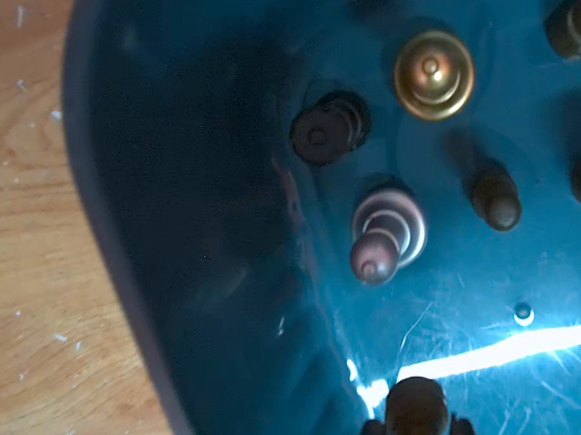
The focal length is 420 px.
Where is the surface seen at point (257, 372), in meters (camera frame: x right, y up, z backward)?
(-0.007, -0.039, -0.123)

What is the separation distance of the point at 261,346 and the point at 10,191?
12.0cm

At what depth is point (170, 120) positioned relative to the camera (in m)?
0.109

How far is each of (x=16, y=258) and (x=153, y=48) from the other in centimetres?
13.1

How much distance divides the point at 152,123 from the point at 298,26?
55 mm

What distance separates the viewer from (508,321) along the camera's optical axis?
0.442 feet

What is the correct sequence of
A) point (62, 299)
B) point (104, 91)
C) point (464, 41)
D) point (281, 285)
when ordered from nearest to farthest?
1. point (104, 91)
2. point (464, 41)
3. point (281, 285)
4. point (62, 299)

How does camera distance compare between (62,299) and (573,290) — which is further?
(62,299)

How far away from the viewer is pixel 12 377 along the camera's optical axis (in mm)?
213

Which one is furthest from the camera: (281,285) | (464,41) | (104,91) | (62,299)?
(62,299)

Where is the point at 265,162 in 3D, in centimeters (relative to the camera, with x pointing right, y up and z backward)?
(-0.6, 1.7, -14.4)

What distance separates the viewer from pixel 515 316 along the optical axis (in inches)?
5.26

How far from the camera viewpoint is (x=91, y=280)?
19.0 cm

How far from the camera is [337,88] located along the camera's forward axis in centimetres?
13.7

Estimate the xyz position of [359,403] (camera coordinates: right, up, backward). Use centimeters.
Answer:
(2.7, -6.5, -15.9)

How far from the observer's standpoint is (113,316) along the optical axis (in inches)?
7.51

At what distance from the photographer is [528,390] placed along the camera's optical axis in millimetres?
138

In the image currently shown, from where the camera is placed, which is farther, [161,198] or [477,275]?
[477,275]

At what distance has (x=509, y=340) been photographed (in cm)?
13.6

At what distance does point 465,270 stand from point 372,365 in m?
0.048

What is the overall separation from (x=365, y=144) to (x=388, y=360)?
0.243ft

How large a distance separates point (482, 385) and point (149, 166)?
0.411 ft

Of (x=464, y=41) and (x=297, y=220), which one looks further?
(x=297, y=220)
